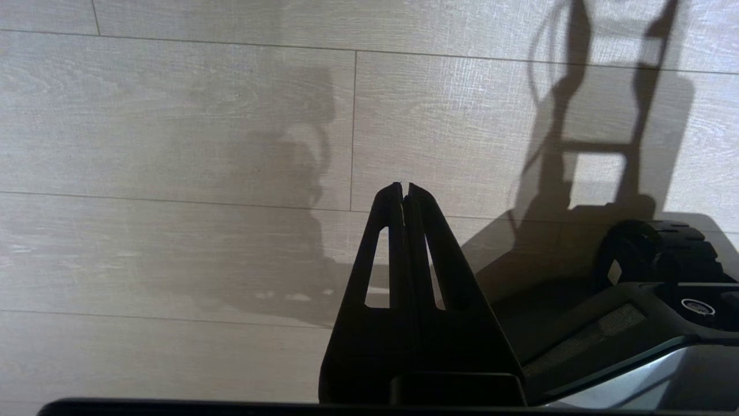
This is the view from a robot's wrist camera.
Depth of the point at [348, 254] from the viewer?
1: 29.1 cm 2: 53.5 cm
2
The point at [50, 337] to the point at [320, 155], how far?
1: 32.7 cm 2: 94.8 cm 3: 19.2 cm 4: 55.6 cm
4
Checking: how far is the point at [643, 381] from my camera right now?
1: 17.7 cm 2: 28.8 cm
2
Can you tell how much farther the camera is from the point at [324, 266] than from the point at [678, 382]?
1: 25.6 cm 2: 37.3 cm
1
